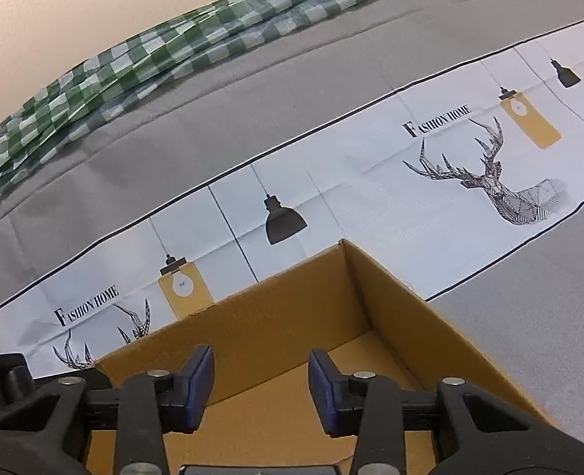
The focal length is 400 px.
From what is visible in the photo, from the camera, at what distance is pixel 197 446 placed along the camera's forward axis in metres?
0.336

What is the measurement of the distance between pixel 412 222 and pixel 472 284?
13.8 cm

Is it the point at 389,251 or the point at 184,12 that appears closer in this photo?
the point at 389,251

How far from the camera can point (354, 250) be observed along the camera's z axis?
34.0 cm

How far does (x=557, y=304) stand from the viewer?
34.0 centimetres

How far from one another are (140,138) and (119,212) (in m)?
0.115

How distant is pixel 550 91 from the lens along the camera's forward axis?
0.580 metres

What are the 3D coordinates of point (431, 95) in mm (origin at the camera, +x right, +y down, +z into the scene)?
(227, -230, 595)

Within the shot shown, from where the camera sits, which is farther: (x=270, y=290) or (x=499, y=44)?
(x=499, y=44)

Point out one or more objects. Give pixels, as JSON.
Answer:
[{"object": "box", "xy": [399, 310]}]

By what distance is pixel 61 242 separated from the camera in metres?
0.545

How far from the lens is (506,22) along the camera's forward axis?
62.8cm

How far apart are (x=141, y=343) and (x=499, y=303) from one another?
368 millimetres

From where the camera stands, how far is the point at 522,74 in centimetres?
59.8

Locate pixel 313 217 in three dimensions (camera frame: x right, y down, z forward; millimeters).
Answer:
(30, -28, 569)

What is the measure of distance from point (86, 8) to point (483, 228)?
0.813 meters

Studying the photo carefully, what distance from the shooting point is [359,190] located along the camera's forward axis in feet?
1.872

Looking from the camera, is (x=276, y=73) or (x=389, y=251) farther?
(x=276, y=73)
